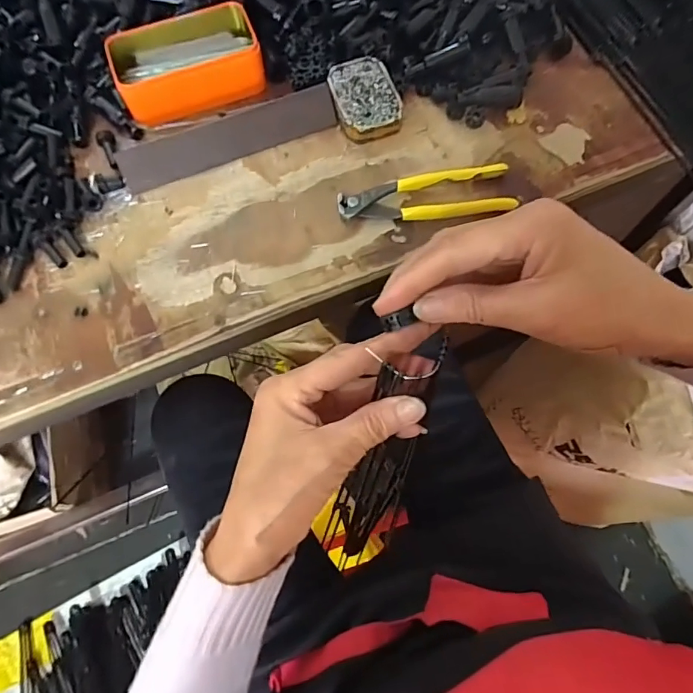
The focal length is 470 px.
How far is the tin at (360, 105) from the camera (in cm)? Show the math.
Edges: (354, 59), (378, 138)
Real span parallel to the image plane ≈ 8.4 cm
Span in the image = √((378 − 354)² + (138 − 59)²) = 83 px
Depth = focal length × real span / span in the image = 470 × 8.4 / 83 = 47.6 cm
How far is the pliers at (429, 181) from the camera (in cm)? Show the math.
Edges: (338, 211), (506, 163)
Real span parallel to the image plane ≈ 16.7 cm
Span in the image = √((506 − 338)² + (211 − 163)²) = 175 px
Depth = focal length × real span / span in the image = 470 × 16.7 / 175 = 44.9 cm
